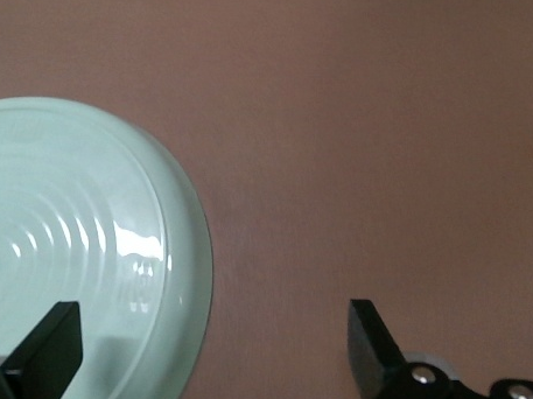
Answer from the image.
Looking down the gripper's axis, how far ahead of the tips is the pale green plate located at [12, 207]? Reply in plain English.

Looks like 2.7 cm.

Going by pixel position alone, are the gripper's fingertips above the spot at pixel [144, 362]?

Yes.

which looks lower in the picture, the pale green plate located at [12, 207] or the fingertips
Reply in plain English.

The fingertips are lower in the picture.

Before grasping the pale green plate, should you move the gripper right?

No

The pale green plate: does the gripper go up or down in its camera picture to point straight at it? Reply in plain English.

Up from the camera's view.

